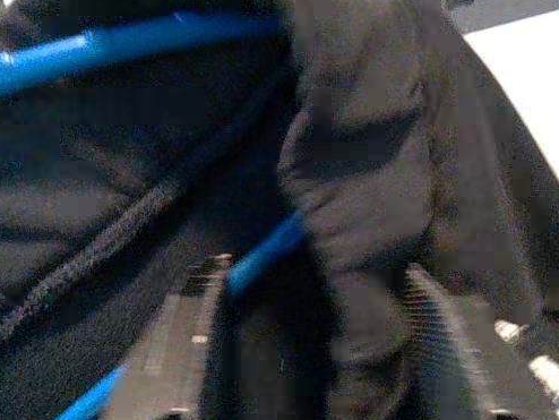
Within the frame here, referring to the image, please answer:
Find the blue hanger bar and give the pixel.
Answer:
[267, 250]

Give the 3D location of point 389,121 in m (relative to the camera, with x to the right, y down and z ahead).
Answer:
(0.024, -0.019, 0.100)

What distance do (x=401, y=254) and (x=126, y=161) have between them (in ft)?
0.202

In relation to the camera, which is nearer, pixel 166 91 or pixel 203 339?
pixel 203 339

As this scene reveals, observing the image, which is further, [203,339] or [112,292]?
[112,292]

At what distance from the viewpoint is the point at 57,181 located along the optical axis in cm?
9.6

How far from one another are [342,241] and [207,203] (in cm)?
3.2

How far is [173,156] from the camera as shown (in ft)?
0.333

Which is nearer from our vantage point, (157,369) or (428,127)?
(157,369)

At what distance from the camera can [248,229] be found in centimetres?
10.5

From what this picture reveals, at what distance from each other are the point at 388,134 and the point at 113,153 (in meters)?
0.060

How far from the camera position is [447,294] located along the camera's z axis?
9.0 centimetres

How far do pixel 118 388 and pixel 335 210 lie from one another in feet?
0.194

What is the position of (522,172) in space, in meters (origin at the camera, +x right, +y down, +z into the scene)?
(0.063, -0.010, 0.121)

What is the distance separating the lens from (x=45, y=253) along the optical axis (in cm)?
9.1

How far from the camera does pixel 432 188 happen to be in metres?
0.104

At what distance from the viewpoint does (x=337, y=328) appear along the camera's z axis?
0.091 meters

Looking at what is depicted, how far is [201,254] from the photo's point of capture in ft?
0.331
